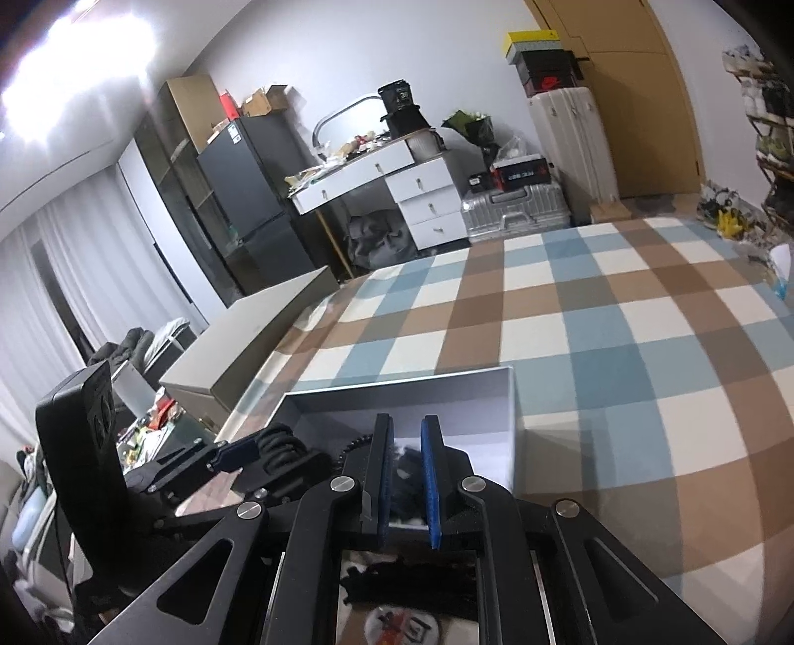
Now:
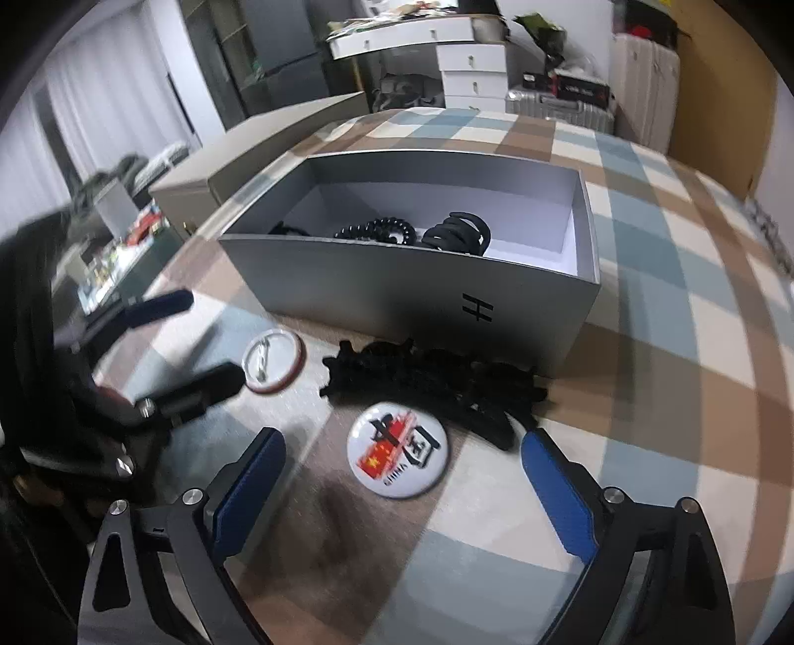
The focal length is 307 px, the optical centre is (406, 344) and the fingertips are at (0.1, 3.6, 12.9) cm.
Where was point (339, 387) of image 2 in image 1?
[353, 598]
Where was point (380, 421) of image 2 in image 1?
[385, 616]
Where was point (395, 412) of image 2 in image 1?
[394, 610]
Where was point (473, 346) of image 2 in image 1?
[450, 557]
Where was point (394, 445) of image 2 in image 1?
[398, 632]
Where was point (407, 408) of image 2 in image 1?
[403, 606]
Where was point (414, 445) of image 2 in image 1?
[412, 630]
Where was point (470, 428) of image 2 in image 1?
[452, 613]
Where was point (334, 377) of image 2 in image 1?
[349, 592]
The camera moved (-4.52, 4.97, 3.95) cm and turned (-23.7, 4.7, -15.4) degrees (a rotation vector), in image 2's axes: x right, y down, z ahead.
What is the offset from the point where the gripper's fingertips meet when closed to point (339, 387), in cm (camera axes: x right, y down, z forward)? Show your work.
Same point in image 1: (353, 598)
Lens distortion: too large to triangulate
Estimated depth ≈ 13.8 cm
Right of the camera = (x − centre x) × depth ÷ focal length = (339 − 406) × 13.8 ÷ 307 = -3.0 cm
Down from the camera = (y − centre y) × depth ÷ focal length = (387 − 344) × 13.8 ÷ 307 = 1.9 cm
Offset = (right, down, depth) − fingertips = (-3.0, 1.9, 13.8) − (0.1, 3.6, 12.9) = (-3.1, -1.7, 0.9) cm
Between the fingers? maybe
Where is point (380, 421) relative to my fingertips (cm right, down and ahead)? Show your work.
Same point in image 1: (385, 616)
Lens distortion: too large to triangulate
Estimated depth ≈ 12.8 cm
Right of the camera = (x − centre x) × depth ÷ focal length = (380 − 406) × 12.8 ÷ 307 = -1.1 cm
Down from the camera = (y − centre y) × depth ÷ focal length = (421 − 344) × 12.8 ÷ 307 = 3.2 cm
Offset = (right, down, depth) − fingertips = (-1.1, 3.2, 12.8) − (0.1, 3.6, 12.9) = (-1.2, -0.4, -0.1) cm
Between the fingers? yes
